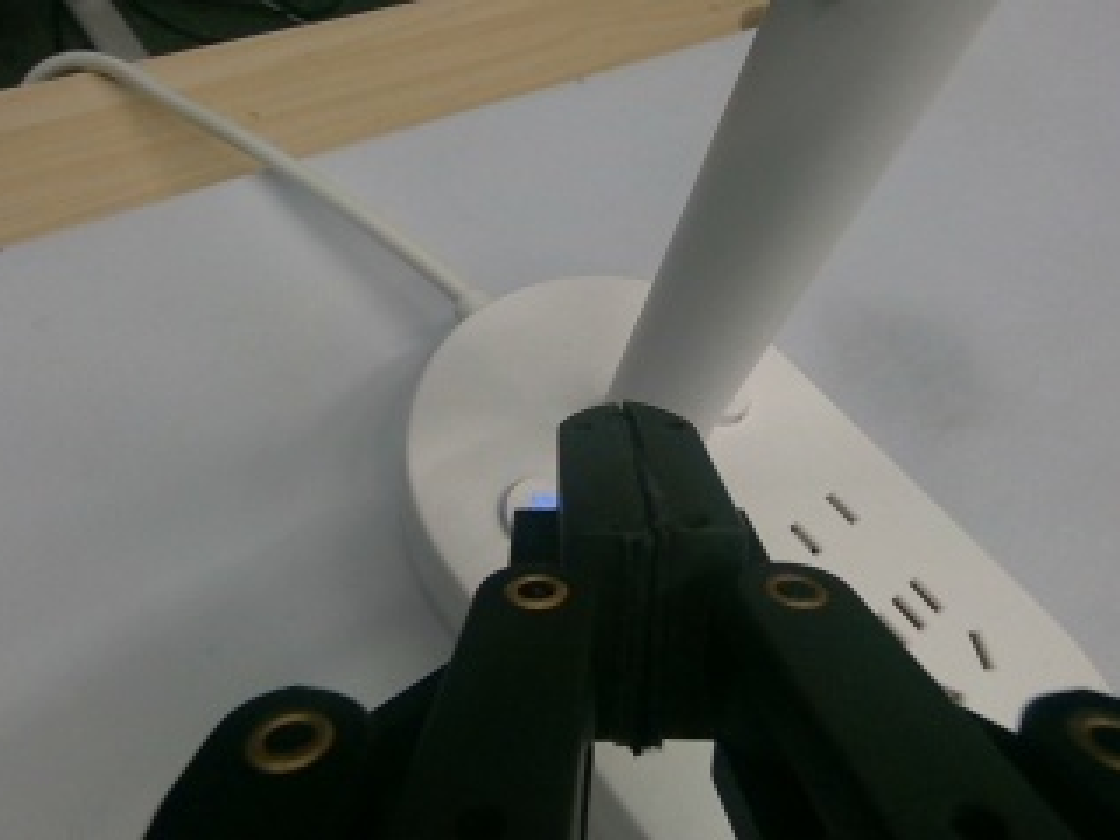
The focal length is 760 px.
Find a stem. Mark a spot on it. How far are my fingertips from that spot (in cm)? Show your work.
Where the fingertips would meet: pixel (614, 470), depth ≈ 11.4 cm
Stem: pixel (789, 194), depth ≈ 9.5 cm
Ahead = object depth - fingertip depth = 9.5 - 11.4 = -1.9 cm
Right of the fingertips ≈ 2.0 cm
Down from the fingertips ≈ -3.6 cm
Distance = √(ahead² + right² + down²) = √((-1.9)² + 2.0² + (-3.6)²) = 4.5 cm
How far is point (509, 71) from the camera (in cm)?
30.3
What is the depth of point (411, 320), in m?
0.210
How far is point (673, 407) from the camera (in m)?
0.120
